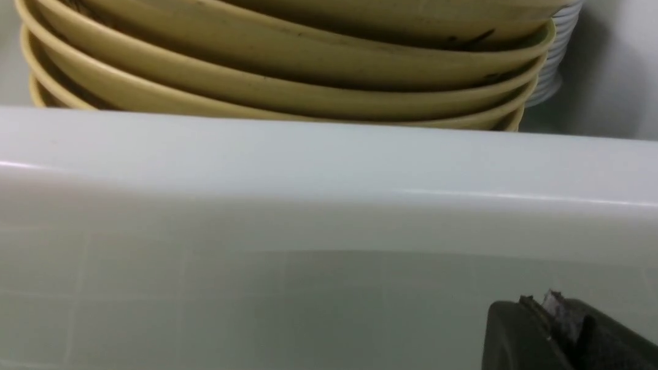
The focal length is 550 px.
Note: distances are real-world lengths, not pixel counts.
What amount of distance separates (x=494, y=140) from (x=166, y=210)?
76 millimetres

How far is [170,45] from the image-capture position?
146 mm

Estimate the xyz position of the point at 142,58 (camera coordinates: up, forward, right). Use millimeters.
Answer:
(33, 145, -48)

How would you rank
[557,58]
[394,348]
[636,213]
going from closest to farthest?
[636,213] → [394,348] → [557,58]

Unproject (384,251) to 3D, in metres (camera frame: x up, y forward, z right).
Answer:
(-0.015, 0.127, 0.013)

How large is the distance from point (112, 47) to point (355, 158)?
0.074 meters

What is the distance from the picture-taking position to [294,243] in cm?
12.4

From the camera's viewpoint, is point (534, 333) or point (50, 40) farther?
point (50, 40)

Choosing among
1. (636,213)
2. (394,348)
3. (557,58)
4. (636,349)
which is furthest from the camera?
(557,58)

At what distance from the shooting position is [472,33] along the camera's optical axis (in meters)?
0.160

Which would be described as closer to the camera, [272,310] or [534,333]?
[534,333]

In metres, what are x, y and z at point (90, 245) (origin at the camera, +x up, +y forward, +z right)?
(-0.014, 0.128, -0.055)

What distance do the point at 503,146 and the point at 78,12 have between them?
11.8 centimetres

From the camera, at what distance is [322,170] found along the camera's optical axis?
0.388 feet

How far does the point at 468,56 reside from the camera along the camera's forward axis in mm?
159

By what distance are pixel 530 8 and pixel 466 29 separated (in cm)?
2.3

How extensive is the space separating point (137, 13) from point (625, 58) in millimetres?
327

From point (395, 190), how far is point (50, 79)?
0.110 meters

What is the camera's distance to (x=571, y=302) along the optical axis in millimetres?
113

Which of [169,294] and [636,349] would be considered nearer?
[636,349]

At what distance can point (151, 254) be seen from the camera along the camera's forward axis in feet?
0.429

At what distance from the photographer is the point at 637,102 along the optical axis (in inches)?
13.56

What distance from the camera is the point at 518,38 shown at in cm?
17.9
